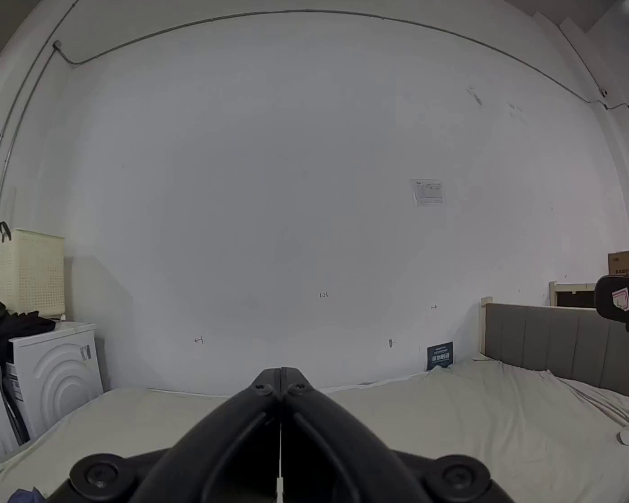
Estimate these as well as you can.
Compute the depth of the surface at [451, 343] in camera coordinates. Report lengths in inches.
51 inches
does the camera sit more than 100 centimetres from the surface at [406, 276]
Yep
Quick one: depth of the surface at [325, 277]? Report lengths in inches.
50 inches
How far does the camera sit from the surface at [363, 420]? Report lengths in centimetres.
80 centimetres
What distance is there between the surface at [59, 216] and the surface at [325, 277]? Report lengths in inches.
71 inches
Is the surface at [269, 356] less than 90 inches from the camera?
Yep
